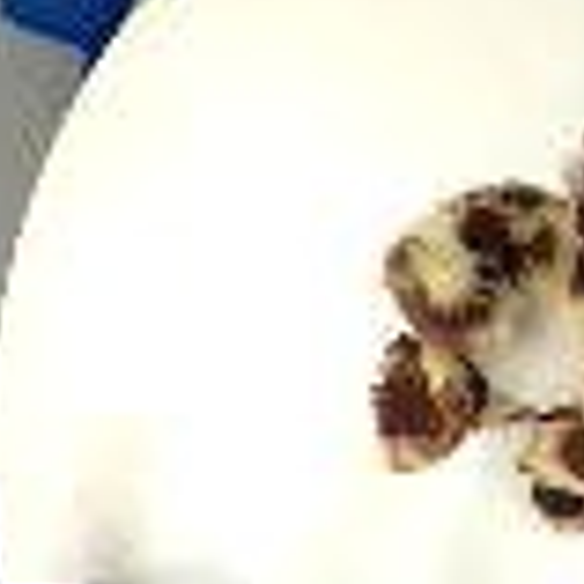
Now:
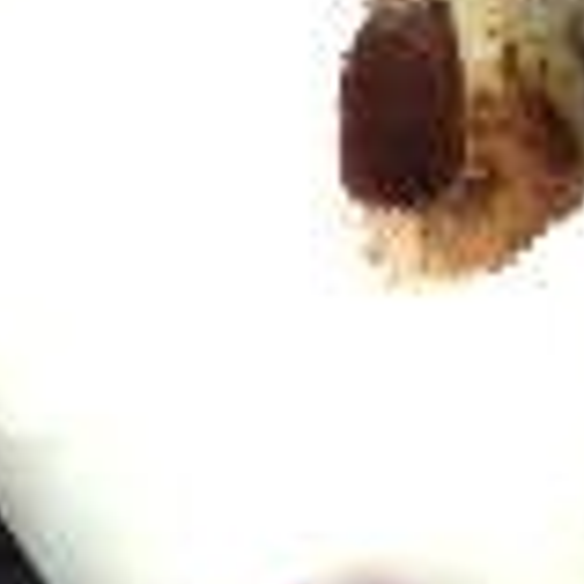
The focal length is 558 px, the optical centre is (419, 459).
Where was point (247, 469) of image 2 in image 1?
[316, 583]
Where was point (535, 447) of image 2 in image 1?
[524, 534]
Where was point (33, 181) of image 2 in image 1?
[138, 370]
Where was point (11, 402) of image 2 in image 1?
[138, 544]
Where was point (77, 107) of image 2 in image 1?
[162, 309]
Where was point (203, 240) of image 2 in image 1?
[265, 406]
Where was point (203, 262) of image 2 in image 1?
[267, 423]
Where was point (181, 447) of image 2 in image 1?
[267, 571]
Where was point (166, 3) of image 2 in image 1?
[212, 219]
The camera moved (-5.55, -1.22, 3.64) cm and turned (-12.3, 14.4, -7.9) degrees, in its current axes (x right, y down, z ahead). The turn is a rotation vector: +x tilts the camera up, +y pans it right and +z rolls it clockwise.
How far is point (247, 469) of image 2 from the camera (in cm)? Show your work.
In image 1: (316, 583)
Lens distortion: small
Corrected for the turn = (316, 583) rotated by (12.3, -14.4, 7.9) degrees = (155, 440)
Shift in x = 155 - 247 = -92 px
Pixels from centre = 155 - 419 = -264 px
Depth = (focal length * move right - pixels from centre * move ahead) / shift = (558 * (-5.55) - (-264) * 3.64) / (-92) = (-3096.9 - (-960.96)) / (-92) = -2135.94 / (-92) = 23.2 cm
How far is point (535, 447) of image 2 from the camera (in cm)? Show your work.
In image 1: (524, 534)
Lens distortion: small
Corrected for the turn = (524, 534) rotated by (12.3, -14.4, 7.9) degrees = (379, 417)
Shift in x = 379 - 535 = -156 px
Pixels from centre = 379 - 419 = -40 px
Depth = (focal length * move right - pixels from centre * move ahead) / shift = (558 * (-5.55) - (-40) * 3.64) / (-156) = (-3096.9 - (-145.6)) / (-156) = -2951.3 / (-156) = 18.9 cm
